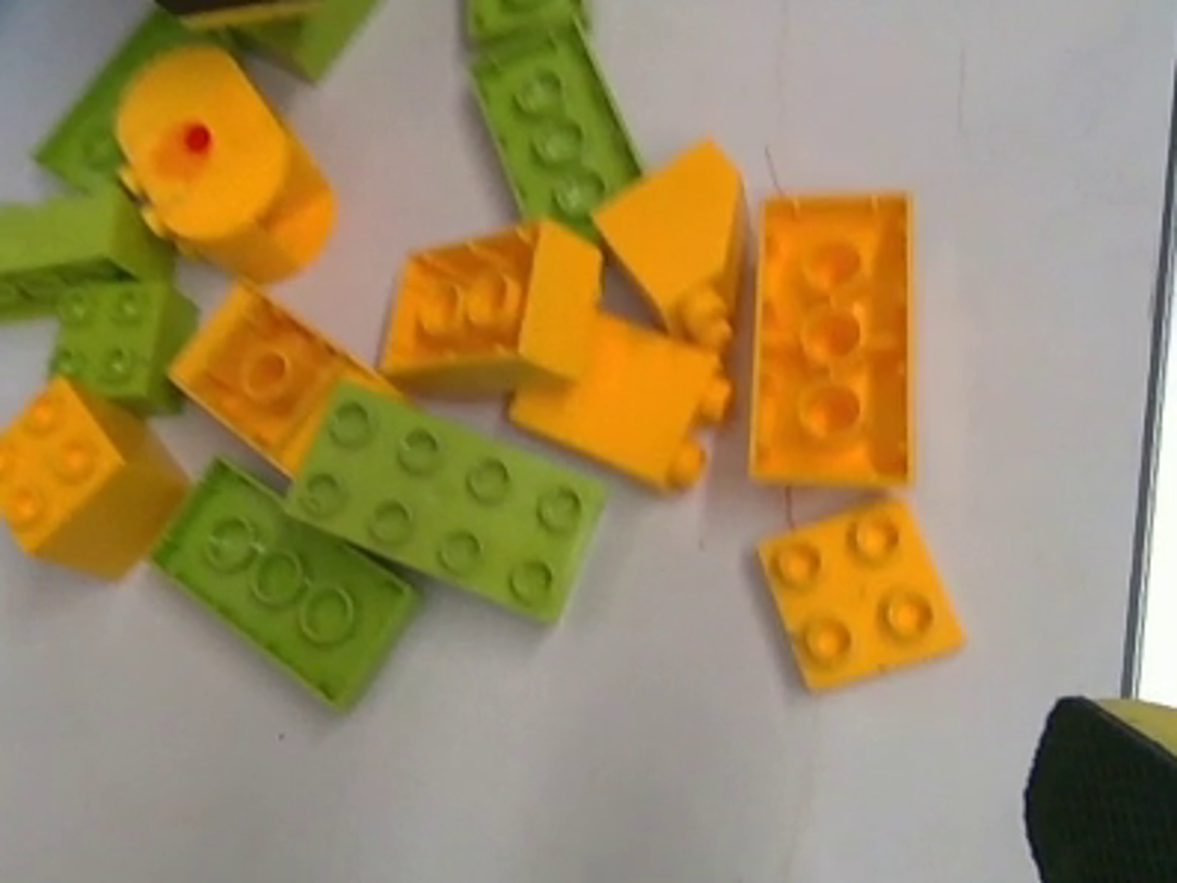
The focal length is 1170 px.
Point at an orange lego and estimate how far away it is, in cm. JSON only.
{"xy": [831, 422], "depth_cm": 23.8}
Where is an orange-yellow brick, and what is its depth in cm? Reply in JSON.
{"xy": [493, 315], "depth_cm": 25.8}
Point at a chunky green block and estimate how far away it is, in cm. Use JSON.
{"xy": [297, 591], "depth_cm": 26.9}
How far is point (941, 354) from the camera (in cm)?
25.3
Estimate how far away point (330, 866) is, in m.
0.255
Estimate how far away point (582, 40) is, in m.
0.297
